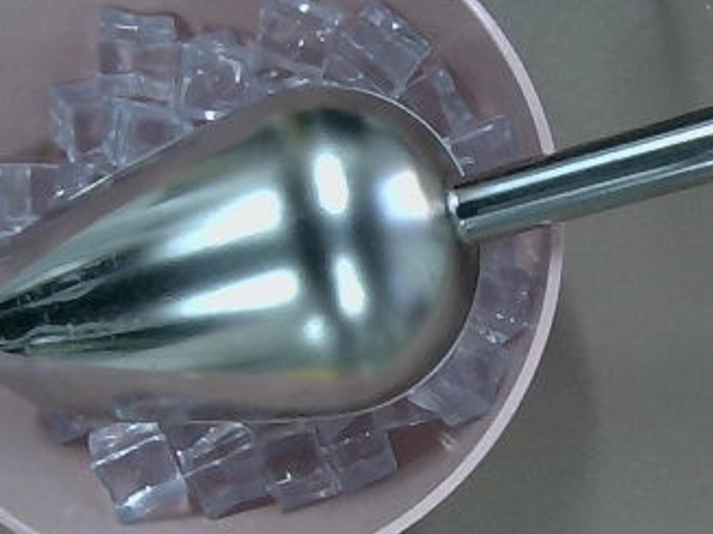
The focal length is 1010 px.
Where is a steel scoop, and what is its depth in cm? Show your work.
Pixel: (232, 264)
Opposite edges: (390, 103), (398, 397)
Size in the image = √((398 − 390)² + (397 − 103)²) = 294 px
True size ≈ 8.2 cm
Distance from the camera = focal length × true size / size in the image = 1010 × 8.2 / 294 = 28.2 cm
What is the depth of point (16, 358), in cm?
29.9
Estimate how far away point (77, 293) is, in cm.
28.5
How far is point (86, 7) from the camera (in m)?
0.317
